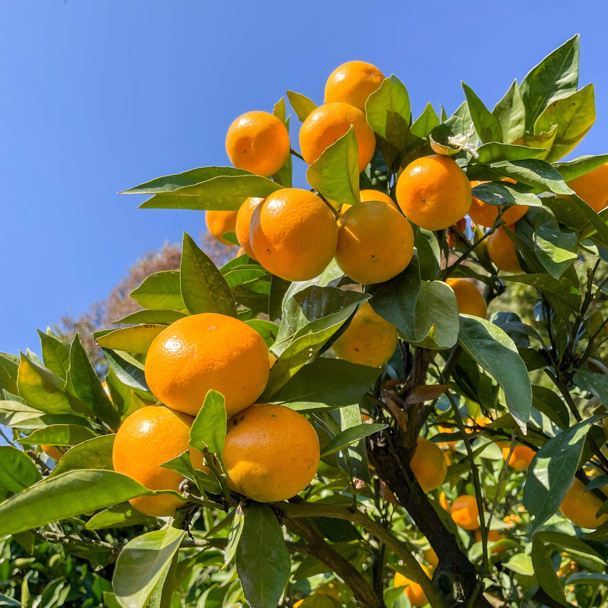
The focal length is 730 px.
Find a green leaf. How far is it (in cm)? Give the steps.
Pixel: (499, 363)
Edge pixels: (465, 314), (526, 431)
Size in the image = √((526 − 465)² + (431 − 314)²) = 132 px
Real size ≈ 8.0 cm
Depth = focal length × real size / size in the image = 730 × 8.0 / 132 = 44.2 cm
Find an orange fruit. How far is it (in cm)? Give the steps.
Pixel: (207, 362)
Edge pixels: (145, 366), (267, 360)
Size in the image = √((267 − 145)² + (366 − 360)²) = 122 px
Real size ≈ 6.5 cm
Depth = focal length × real size / size in the image = 730 × 6.5 / 122 = 38.9 cm
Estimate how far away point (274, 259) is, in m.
0.440
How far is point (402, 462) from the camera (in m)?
0.582
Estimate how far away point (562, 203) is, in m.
0.574
